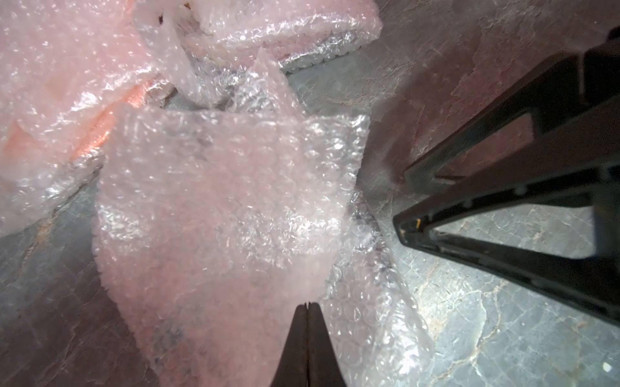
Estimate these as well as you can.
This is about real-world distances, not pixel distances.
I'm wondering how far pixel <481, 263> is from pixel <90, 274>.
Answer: 23.8 cm
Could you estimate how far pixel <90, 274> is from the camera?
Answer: 15.6 cm
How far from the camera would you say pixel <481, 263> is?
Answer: 8.5 cm
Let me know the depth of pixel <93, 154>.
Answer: 15.1 cm
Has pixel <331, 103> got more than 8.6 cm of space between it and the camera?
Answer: Yep
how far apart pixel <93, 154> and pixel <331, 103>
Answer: 17.2 cm
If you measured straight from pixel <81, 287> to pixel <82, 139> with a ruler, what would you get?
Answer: 9.9 cm
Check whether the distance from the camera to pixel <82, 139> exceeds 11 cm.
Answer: Yep
